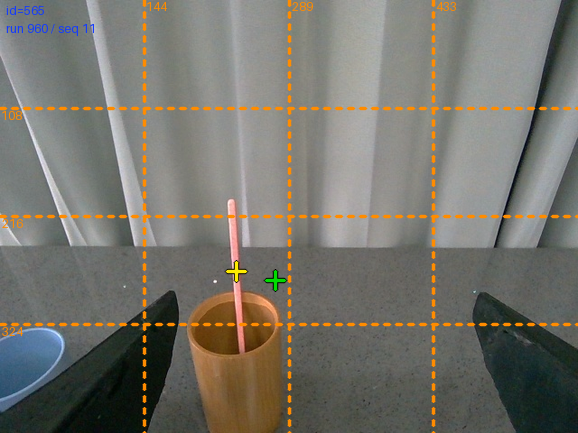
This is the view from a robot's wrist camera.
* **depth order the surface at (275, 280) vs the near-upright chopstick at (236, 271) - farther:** the surface at (275, 280)
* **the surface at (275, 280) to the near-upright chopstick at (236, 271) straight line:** 234mm
